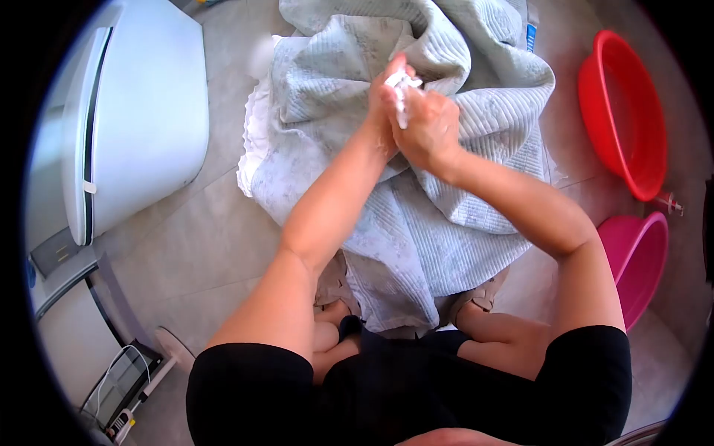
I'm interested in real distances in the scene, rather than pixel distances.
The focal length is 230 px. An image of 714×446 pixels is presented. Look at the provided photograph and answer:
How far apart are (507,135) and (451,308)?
439 millimetres

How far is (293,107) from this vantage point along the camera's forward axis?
13.28 inches

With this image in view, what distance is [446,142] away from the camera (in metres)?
0.219

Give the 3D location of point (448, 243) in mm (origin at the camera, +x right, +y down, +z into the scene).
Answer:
(174, 29, 506)

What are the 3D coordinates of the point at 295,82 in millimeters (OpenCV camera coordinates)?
(-131, -250, 307)

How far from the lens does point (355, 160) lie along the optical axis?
0.249 m

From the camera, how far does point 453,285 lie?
48.7 centimetres

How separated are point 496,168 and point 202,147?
654 mm

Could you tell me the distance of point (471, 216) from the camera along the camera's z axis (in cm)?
45.8

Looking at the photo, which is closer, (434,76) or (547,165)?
(434,76)

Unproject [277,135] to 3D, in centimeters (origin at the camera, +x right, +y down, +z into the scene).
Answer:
(-21.8, -21.8, 45.2)

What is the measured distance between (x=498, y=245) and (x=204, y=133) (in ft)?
2.583

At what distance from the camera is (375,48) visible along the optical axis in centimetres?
30.4

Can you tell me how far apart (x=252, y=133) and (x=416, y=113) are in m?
0.436

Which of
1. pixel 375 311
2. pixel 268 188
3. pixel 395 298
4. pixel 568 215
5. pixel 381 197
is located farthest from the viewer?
pixel 375 311

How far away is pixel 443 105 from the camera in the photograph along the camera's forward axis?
19.4cm

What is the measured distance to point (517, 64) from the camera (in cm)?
20.2

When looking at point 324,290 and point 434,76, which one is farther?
point 324,290

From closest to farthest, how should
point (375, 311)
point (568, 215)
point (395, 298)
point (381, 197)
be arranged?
1. point (568, 215)
2. point (381, 197)
3. point (395, 298)
4. point (375, 311)

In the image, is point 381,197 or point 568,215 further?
point 381,197

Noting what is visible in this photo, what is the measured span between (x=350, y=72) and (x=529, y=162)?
0.404 m

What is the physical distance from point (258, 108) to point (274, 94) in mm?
60

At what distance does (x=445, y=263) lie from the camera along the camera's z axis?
0.504 meters
